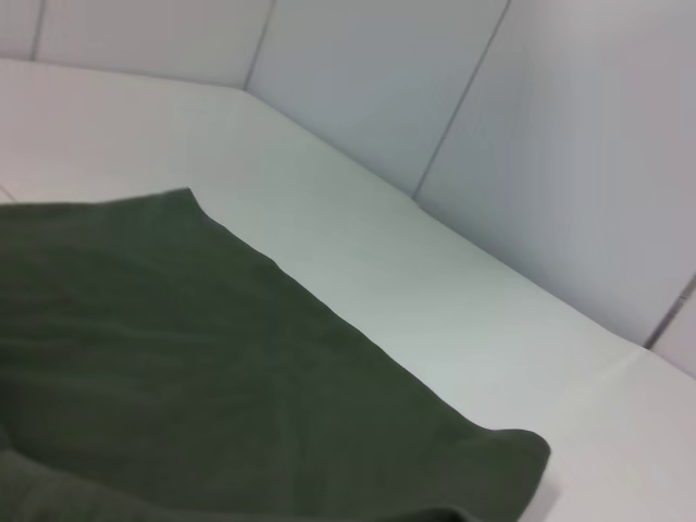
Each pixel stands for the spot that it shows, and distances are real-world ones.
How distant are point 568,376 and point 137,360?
44.4 centimetres

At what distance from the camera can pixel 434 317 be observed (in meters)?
0.68

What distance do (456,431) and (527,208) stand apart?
473mm

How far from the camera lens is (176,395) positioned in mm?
420

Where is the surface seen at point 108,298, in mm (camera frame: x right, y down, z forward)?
(-180, 26, 483)

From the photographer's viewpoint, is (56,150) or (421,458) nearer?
(421,458)

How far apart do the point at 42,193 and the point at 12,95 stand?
234 mm

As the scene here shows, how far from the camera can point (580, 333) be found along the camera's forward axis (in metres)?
0.81

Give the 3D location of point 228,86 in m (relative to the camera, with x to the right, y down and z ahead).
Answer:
(-0.216, -0.303, 1.134)

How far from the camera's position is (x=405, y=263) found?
30.50 inches

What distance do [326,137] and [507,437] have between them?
67.9 cm

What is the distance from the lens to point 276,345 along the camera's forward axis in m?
0.52

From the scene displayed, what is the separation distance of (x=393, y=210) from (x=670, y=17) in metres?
0.41

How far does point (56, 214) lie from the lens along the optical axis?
55.4 centimetres

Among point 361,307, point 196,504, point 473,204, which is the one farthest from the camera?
point 473,204

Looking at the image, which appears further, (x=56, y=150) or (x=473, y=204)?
(x=473, y=204)

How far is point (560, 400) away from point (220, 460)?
36.7 cm

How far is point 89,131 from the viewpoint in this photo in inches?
29.30

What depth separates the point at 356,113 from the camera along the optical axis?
1.04 meters

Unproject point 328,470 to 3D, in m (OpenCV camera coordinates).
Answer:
(-0.016, 0.130, 0.416)

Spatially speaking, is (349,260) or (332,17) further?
(332,17)

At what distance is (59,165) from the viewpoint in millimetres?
639

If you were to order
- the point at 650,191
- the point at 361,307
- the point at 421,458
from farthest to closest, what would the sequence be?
1. the point at 650,191
2. the point at 361,307
3. the point at 421,458
